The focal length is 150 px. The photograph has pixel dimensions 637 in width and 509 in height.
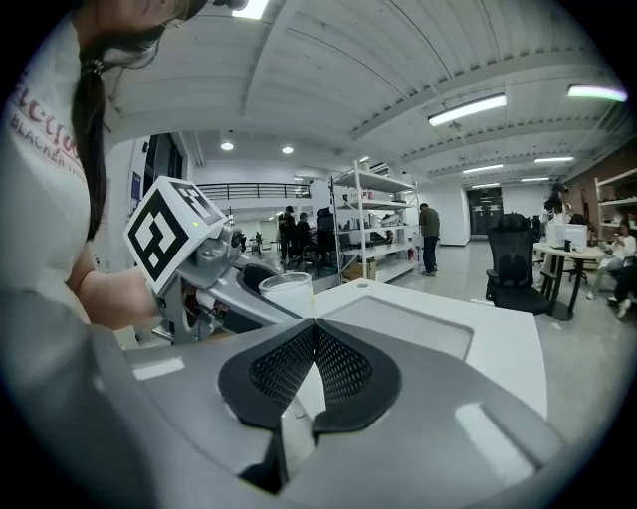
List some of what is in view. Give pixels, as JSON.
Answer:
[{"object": "cup", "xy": [290, 295]}]

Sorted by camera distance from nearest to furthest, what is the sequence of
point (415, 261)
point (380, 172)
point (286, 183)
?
point (415, 261), point (380, 172), point (286, 183)

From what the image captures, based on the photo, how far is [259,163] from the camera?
522.2 centimetres

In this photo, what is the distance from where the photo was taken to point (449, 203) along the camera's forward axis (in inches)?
140.80

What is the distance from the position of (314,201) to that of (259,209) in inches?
93.02

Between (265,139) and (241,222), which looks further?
(241,222)

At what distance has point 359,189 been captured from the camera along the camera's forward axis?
4.758 ft

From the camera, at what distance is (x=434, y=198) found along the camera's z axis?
12.838 ft

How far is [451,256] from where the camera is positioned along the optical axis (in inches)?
106.56

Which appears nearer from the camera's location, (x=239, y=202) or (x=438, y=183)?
(x=438, y=183)

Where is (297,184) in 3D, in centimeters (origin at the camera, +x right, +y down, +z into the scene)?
(-92.3, -286.5, 604.9)

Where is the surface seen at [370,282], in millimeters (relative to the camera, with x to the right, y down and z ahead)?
(201, 122, 558)

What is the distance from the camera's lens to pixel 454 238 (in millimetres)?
3635

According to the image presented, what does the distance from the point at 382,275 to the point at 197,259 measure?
204.8 centimetres

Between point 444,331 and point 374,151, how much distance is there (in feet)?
8.945

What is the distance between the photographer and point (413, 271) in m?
2.243

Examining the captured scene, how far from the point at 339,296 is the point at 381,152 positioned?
9.051 feet

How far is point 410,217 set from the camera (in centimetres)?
432.8
